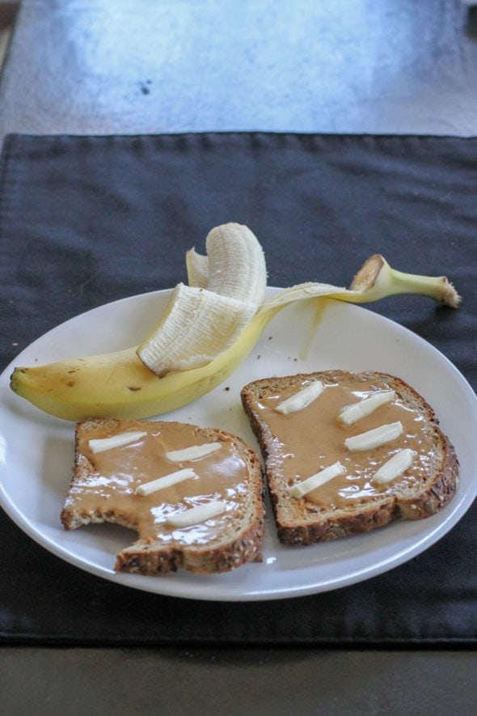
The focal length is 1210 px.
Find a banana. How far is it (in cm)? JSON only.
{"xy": [185, 387], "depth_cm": 63.4}
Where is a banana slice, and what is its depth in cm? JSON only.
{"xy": [165, 481], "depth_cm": 57.2}
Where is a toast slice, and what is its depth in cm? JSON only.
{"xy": [343, 459], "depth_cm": 59.1}
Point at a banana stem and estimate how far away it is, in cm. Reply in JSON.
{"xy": [372, 286], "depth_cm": 71.3}
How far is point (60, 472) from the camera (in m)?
0.609
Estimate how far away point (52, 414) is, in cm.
63.0
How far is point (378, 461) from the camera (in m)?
0.592
